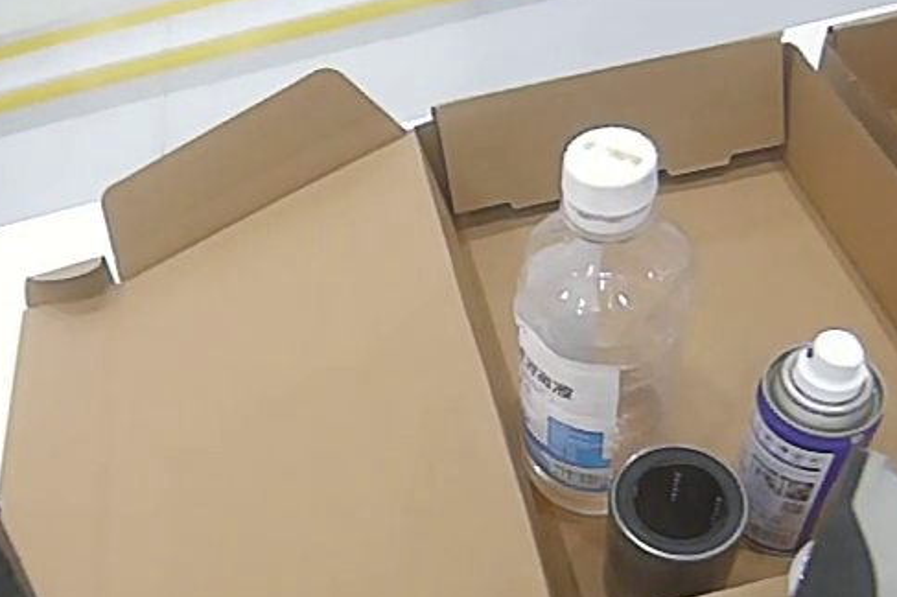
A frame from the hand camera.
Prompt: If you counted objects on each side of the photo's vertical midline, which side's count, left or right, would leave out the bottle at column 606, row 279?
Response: left

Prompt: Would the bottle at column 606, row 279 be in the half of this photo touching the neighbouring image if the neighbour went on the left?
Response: no

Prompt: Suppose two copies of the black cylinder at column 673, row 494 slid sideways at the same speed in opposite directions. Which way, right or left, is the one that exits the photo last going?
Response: left

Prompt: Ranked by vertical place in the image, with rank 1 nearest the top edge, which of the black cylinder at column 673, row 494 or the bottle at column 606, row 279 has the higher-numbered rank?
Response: the black cylinder

